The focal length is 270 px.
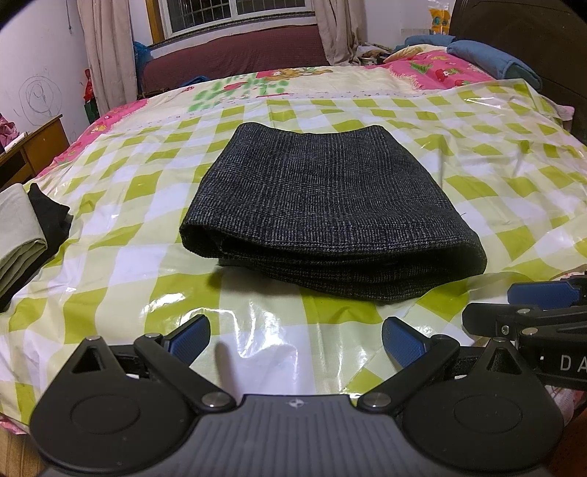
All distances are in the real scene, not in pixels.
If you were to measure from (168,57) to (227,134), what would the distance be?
202.8 centimetres

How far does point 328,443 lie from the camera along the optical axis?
0.04 m

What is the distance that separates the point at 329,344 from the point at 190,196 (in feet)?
0.76

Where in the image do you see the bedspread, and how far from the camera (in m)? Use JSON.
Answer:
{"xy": [436, 69], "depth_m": 0.665}

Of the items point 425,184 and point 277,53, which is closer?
point 425,184

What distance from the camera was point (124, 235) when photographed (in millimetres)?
250

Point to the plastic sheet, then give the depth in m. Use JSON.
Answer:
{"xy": [495, 176], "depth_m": 0.300}

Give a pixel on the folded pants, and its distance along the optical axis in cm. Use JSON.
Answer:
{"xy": [326, 205], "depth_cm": 20.8}

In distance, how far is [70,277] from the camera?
0.688 feet

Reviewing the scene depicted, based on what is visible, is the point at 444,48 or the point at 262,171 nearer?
the point at 262,171

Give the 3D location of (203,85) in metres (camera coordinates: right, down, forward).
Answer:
(-0.426, -0.747, 0.987)

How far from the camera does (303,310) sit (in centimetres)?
17.1

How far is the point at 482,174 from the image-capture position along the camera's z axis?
30.3 cm

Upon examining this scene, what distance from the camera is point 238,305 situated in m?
0.17

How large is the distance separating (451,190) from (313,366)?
0.26 m

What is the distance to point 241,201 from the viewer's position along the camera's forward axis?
0.18m

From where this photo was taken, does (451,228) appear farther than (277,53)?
No

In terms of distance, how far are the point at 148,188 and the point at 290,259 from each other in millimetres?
264

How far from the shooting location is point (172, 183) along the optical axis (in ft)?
1.05

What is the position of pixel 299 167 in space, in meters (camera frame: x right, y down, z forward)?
(0.001, -0.077, 0.233)
